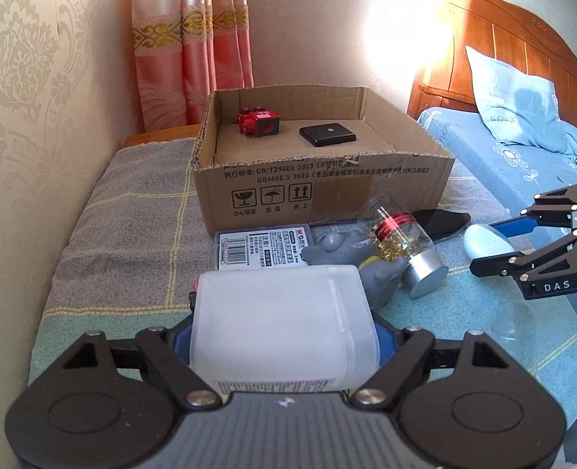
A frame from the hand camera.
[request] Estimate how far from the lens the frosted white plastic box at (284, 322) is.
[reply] 0.113 m
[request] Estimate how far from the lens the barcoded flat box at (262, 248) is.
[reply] 0.246 m
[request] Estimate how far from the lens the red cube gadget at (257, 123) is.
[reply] 0.372 m
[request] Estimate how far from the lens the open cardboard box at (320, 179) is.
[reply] 0.240 m
